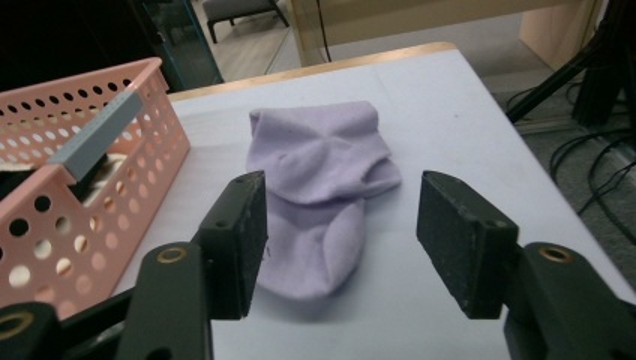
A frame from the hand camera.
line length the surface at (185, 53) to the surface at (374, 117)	1.76 meters
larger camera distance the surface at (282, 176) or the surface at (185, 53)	the surface at (185, 53)
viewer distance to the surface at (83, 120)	0.30 meters
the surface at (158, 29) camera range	1.44 meters
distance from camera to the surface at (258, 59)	2.57 meters
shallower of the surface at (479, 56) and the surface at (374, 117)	the surface at (374, 117)
